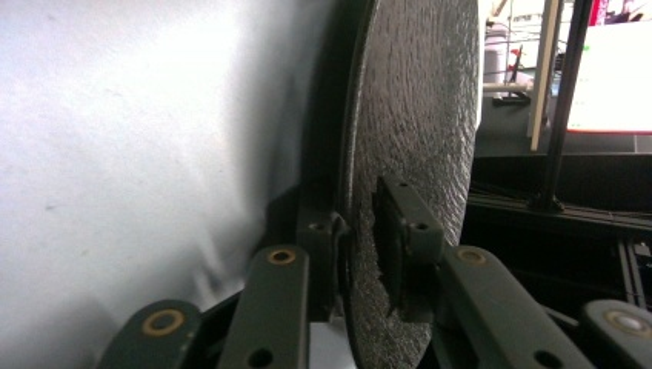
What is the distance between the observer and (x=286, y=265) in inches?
2.49

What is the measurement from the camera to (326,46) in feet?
0.34

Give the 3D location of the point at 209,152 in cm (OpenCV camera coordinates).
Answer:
(-2.5, -0.7, 7.1)

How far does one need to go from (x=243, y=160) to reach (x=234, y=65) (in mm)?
22

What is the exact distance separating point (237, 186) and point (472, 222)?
4.805 feet

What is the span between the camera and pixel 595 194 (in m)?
1.29

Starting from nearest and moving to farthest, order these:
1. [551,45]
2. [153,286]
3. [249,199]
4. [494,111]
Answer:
[153,286] → [249,199] → [551,45] → [494,111]

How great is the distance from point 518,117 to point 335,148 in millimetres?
2053

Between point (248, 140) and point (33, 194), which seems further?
point (248, 140)

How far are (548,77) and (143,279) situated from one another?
5.133 feet

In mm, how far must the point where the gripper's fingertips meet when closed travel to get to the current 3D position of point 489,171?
1844

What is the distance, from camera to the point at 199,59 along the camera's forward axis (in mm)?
65

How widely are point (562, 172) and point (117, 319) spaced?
1614 millimetres

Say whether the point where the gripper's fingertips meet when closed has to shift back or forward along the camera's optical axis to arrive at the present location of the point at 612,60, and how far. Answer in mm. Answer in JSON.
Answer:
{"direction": "forward", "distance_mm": 1148}

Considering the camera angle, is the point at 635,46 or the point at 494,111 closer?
the point at 635,46

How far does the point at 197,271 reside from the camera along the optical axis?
7.4cm

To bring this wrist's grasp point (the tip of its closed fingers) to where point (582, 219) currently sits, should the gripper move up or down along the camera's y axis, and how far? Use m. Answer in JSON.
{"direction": "down", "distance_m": 0.115}

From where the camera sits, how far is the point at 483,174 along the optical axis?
177.4cm

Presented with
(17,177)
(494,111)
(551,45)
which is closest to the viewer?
(17,177)

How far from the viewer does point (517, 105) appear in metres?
1.92

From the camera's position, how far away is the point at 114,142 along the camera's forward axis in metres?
0.05

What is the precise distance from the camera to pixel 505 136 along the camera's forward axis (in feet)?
5.84

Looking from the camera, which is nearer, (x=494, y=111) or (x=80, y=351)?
(x=80, y=351)

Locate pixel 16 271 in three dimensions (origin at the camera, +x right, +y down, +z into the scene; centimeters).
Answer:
(-4.2, 1.2, 4.5)

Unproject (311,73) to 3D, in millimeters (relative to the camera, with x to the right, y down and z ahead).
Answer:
(-4, -33, 99)

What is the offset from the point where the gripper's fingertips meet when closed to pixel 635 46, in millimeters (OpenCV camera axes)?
(1140, -520, 1115)

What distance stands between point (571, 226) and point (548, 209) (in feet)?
0.31
